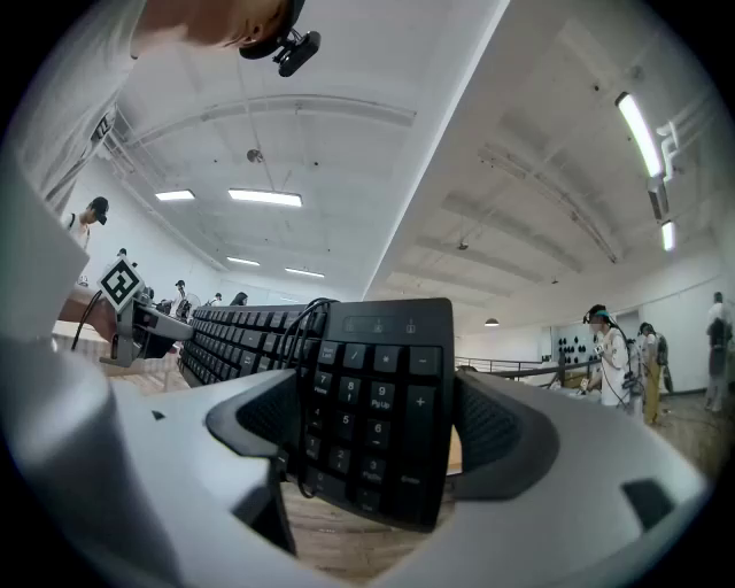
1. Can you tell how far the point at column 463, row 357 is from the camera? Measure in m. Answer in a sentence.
The camera sees the point at column 463, row 357 at a depth of 7.049 metres.
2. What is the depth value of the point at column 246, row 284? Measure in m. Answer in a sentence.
The distance between the lens and the point at column 246, row 284 is 5.423 metres.
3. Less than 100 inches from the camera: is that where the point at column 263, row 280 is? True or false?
false
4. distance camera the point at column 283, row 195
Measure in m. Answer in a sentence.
From where the picture was taken, the point at column 283, row 195 is about 1.959 metres away.
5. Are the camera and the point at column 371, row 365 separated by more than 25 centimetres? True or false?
false
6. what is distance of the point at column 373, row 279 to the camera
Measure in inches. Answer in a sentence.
Seen from the camera, the point at column 373, row 279 lies at a depth of 104.0 inches.
